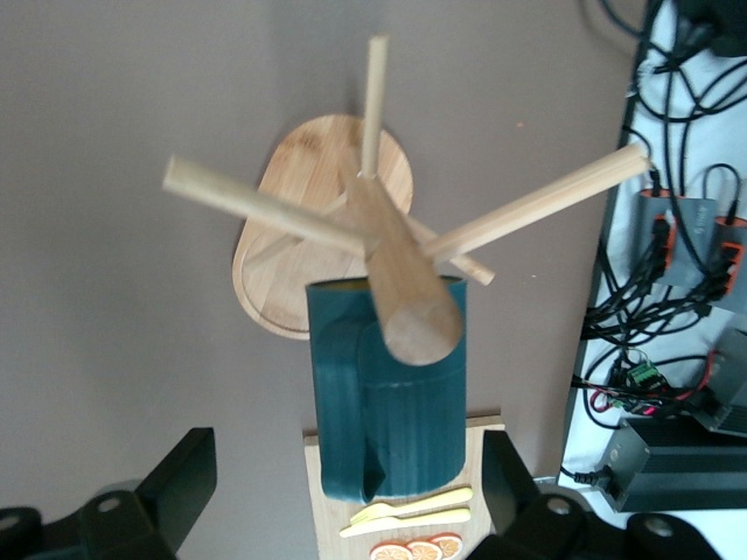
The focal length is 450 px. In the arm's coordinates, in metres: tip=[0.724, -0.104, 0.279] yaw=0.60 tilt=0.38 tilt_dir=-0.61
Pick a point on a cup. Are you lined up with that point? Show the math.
Cup: at (390, 414)
Going straight down, the gripper lands at: (346, 434)
Offset right in the picture ≈ 0.018 m
Offset up in the picture ≈ 0.007 m
Picture right, in the arm's axes = (cos(yaw), sin(yaw)) = (cos(0.60), sin(0.60)) = (0.825, 0.565)
Picture up, in the arm's axes = (-sin(yaw), cos(yaw)) = (-0.565, 0.825)
Move = offset right × picture right + offset up × picture up = 0.018 × (0.825, 0.565) + 0.007 × (-0.565, 0.825) = (0.011, 0.016) m
New position = tip + move = (0.724, -0.104) + (0.011, 0.016) = (0.735, -0.088) m
Length of the move = √(0.011² + 0.016²) = 0.019 m
Lined up (within 0.02 m)? 0.019 < 0.02, so yes
